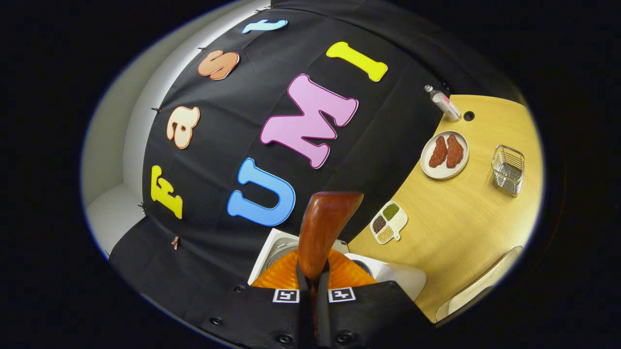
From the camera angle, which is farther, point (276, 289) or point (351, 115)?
point (351, 115)

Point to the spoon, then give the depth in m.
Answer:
(322, 228), 0.085 m

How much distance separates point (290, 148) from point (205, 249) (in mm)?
709

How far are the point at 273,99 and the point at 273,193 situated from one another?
17.82 inches

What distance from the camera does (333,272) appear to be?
9.0 cm

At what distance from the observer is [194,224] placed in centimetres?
56.6

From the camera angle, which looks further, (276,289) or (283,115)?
(283,115)

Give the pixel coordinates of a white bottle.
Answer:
(442, 103)

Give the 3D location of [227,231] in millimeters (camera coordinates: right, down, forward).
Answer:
(-395, 287, 612)

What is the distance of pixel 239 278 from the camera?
23.34 inches

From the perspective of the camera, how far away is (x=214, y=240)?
23.13 inches

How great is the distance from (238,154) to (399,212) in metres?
0.695

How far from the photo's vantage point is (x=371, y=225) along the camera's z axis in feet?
2.020

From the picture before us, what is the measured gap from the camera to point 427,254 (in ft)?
0.972

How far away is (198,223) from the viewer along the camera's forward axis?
22.57 inches

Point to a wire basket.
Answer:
(508, 169)

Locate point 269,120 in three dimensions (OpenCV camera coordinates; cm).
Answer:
(-16.6, -25.8, 56.4)

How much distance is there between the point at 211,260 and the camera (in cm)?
56.6

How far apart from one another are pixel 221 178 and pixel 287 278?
26.20 inches

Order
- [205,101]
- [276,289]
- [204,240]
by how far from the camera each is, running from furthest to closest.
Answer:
[204,240]
[205,101]
[276,289]
